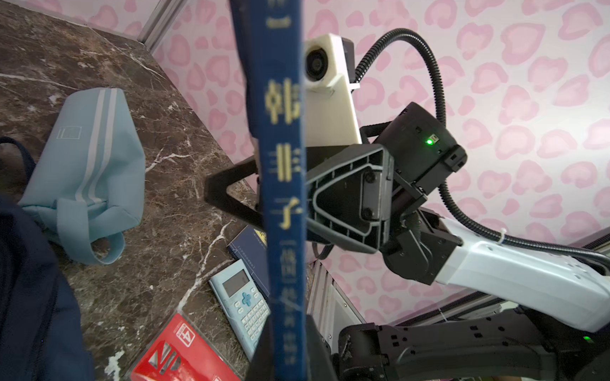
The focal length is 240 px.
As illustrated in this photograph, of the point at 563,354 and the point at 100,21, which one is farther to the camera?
the point at 100,21

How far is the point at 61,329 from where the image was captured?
6.85 inches

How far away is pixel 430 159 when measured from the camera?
22.8 cm

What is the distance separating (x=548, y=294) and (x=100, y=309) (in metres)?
0.465

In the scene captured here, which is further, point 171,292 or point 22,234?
point 171,292

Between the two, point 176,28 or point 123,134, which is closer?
point 123,134

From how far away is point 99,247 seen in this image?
0.263m

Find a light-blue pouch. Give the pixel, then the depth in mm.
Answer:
[92, 152], 259 mm

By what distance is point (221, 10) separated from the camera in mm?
572

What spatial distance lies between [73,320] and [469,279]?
37.8 centimetres

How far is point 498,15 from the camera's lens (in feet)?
1.657

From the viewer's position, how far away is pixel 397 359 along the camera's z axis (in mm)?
335

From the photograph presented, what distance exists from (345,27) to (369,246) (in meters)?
0.539

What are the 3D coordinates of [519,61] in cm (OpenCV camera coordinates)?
(43.5, -24.6, 52.1)

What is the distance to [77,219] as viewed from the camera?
20.6cm

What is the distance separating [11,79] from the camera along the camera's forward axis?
0.277m

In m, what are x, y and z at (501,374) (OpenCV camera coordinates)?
(0.234, 0.206, 0.302)

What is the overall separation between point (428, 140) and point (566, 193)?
1.899ft
